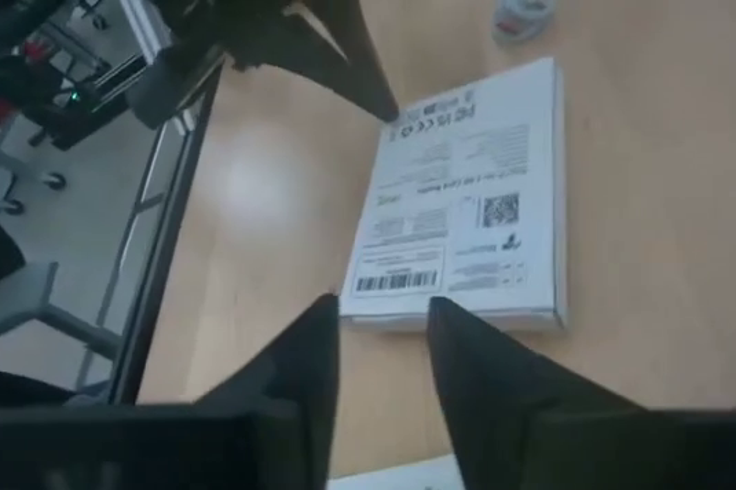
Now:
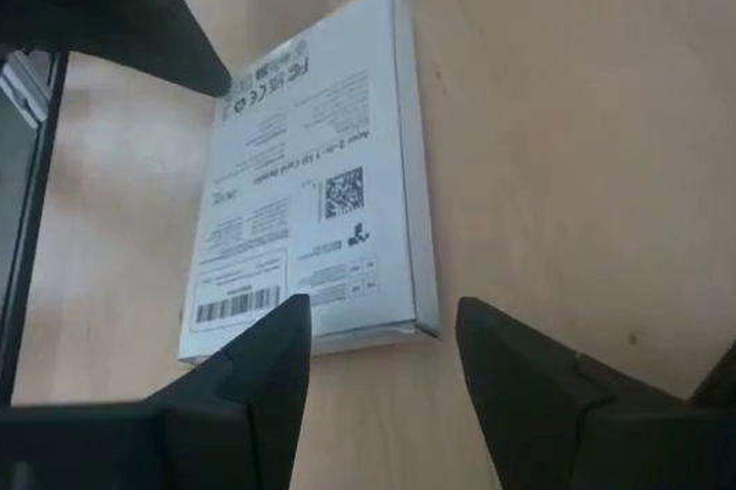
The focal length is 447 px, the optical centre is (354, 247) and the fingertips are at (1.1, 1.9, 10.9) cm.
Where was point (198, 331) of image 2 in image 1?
[357, 297]
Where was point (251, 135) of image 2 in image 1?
[416, 156]
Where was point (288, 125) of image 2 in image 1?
[452, 154]
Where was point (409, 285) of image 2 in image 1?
[551, 283]
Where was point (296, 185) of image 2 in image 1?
[457, 199]
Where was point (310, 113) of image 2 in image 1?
[473, 147]
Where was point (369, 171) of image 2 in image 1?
[524, 197]
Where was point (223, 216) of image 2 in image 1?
[386, 214]
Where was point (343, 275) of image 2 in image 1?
[495, 270]
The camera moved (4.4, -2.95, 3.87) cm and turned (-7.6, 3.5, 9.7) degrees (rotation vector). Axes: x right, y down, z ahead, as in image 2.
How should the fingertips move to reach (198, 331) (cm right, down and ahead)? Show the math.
Match in image 1: (357, 297)
Lens distortion: small
Without the rotation = (357, 297) rotated by (7.6, -3.5, -9.7) degrees = (333, 239)
Disparity in x = 333 - 198 = 135 px
Pixels from centre = 333 - 354 = -21 px
Depth = (focal length * move right - pixels from centre * move ahead) / disparity = (447 * 4.4 - (-21) * 3.87) / 135 = (1966.8 - (-81.27)) / 135 = 2048.07 / 135 = 15.2 cm
Right of the camera = (x - centre x) * depth / focal length = (198 - 354) * 15.2 / 447 = -5.3 cm
Down from the camera = (y - centre y) * depth / focal length = (331 - 247) * 15.2 / 447 = 2.9 cm
Offset = (right, down, depth) - fingertips = (-5.3, 2.9, 15.2) - (1.1, 1.9, 10.9) = (-6.4, 1.0, 4.3) cm
Would closing now pinch that exact spot? no
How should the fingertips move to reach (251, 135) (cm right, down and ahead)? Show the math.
Match in image 1: (416, 156)
Lens distortion: small
Without the rotation = (416, 156) rotated by (7.6, -3.5, -9.7) degrees = (368, 86)
Disparity in x = 368 - 251 = 117 px
Pixels from centre = 368 - 354 = 14 px
Depth = (focal length * move right - pixels from centre * move ahead) / disparity = (447 * 4.4 - 14 * 3.87) / 117 = (1966.8 - 54.18) / 117 = 1912.62 / 117 = 16.3 cm
Right of the camera = (x - centre x) * depth / focal length = (251 - 354) * 16.3 / 447 = -3.8 cm
Down from the camera = (y - centre y) * depth / focal length = (135 - 247) * 16.3 / 447 = -4.1 cm
Offset = (right, down, depth) - fingertips = (-3.8, -4.1, 16.3) - (1.1, 1.9, 10.9) = (-4.9, -6.0, 5.4) cm
Would closing now pinch that exact spot? no
